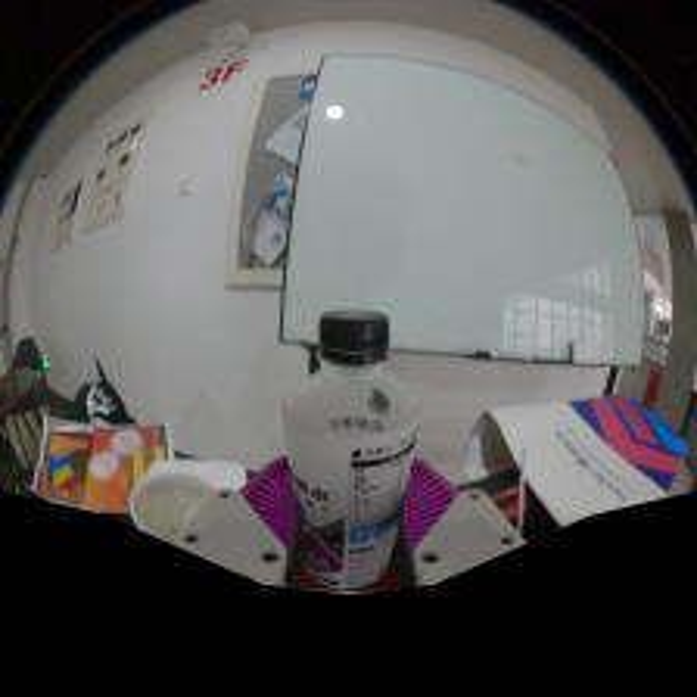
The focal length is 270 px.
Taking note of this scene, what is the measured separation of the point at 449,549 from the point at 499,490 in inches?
7.79

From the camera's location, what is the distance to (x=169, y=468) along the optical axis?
24.9 centimetres

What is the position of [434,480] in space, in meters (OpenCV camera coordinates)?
(0.040, 0.063, 0.114)

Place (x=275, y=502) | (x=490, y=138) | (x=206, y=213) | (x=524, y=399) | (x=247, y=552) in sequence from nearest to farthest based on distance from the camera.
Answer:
(x=247, y=552), (x=275, y=502), (x=490, y=138), (x=206, y=213), (x=524, y=399)

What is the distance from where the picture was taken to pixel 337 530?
0.099 metres

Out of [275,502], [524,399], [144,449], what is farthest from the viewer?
[524,399]

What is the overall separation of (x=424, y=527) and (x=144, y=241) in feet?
4.661

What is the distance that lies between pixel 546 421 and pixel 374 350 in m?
0.327

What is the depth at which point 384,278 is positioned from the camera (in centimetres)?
51.3

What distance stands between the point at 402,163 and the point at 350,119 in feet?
0.587

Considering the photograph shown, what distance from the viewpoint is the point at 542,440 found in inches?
9.81

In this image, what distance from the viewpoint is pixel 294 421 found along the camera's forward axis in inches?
3.69

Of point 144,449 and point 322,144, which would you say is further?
point 322,144

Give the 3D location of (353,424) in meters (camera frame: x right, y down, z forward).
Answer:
(0.001, 0.025, 0.087)

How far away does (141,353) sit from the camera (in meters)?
1.066

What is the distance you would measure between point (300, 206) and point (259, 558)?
1.865ft

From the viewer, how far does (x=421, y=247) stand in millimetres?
502

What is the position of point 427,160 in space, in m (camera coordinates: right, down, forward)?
(0.173, -0.411, 0.473)

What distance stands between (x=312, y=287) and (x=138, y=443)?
427 mm

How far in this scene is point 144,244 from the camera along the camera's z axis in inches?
36.67

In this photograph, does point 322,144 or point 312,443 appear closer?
point 312,443

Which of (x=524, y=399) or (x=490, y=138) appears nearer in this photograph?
(x=490, y=138)

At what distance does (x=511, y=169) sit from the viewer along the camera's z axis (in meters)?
0.460
